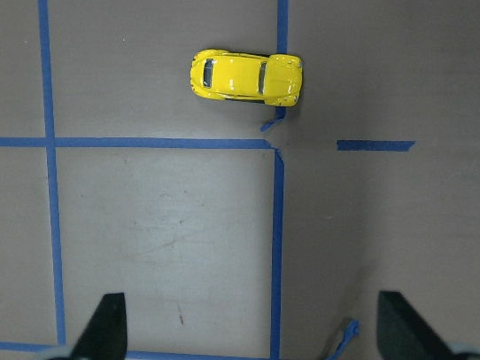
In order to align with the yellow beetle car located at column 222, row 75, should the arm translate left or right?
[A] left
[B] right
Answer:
A
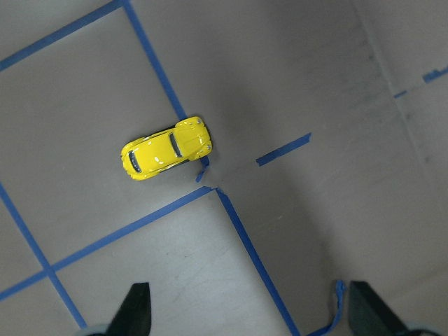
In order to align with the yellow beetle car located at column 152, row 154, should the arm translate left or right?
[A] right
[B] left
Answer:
B
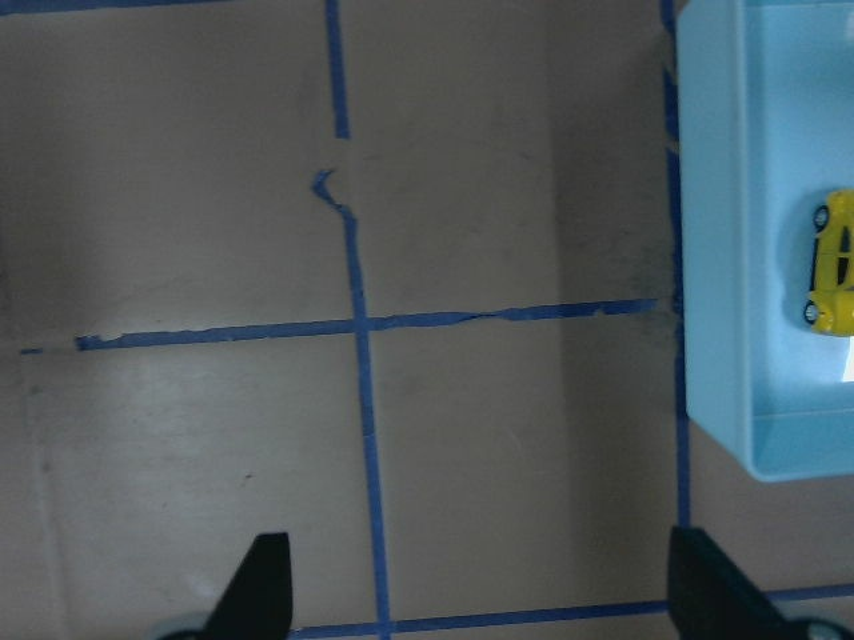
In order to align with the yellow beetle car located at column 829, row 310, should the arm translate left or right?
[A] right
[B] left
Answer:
A
